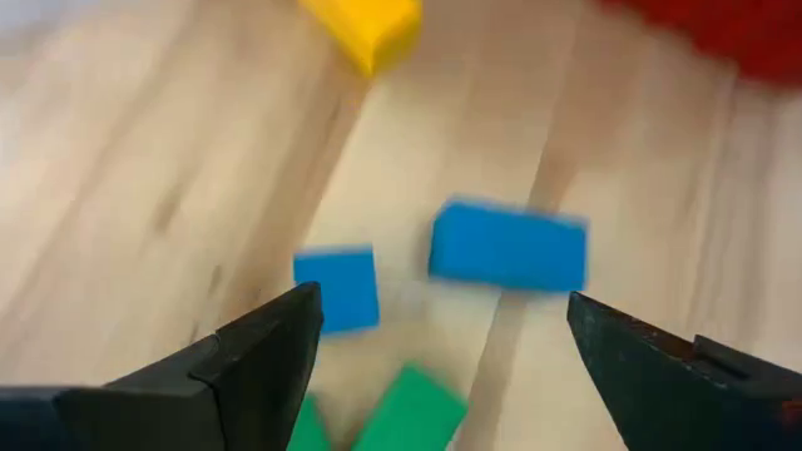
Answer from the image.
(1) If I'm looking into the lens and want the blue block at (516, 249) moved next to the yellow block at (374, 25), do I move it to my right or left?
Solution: right
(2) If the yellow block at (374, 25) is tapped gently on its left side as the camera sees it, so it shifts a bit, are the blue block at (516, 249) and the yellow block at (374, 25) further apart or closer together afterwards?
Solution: closer together
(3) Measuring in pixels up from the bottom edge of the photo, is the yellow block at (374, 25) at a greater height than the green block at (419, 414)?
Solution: yes
